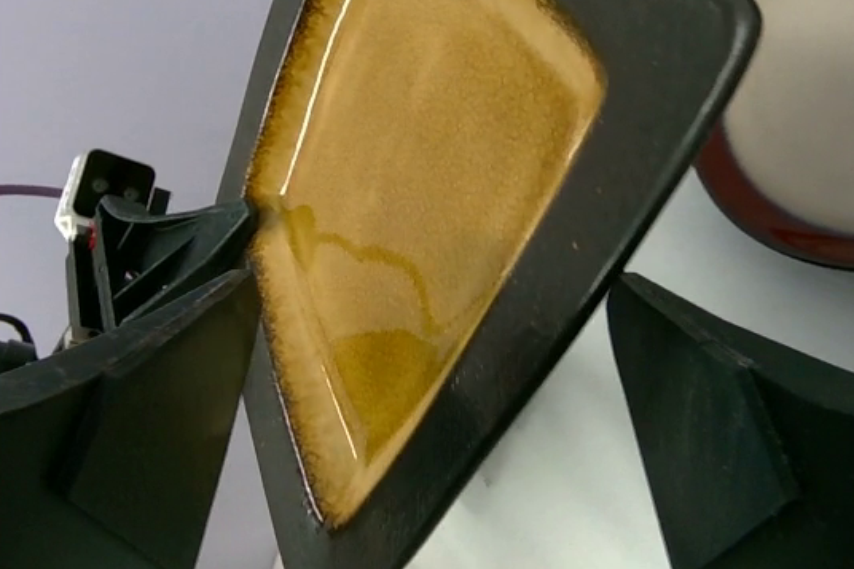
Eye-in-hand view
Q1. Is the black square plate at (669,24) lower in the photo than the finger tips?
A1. No.

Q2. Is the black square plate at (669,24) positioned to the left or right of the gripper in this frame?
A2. From what I can see, right.

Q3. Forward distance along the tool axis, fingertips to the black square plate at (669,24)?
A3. 0.007 metres along the approach axis.

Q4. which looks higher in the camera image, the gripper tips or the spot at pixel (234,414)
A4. The gripper tips are higher in the camera image.

